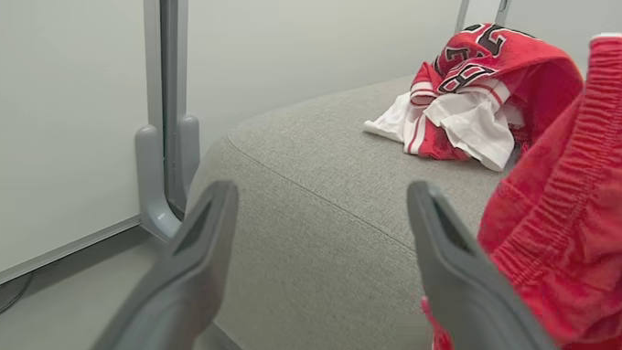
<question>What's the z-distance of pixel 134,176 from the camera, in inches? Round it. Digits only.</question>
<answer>29</answer>
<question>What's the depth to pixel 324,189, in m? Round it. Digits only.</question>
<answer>0.42</answer>
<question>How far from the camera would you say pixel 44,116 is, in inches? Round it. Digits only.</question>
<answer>23</answer>
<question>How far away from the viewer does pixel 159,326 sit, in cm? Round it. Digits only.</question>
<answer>7</answer>
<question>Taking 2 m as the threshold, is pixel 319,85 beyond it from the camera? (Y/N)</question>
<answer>N</answer>
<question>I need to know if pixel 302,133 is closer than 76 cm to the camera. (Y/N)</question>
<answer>Y</answer>
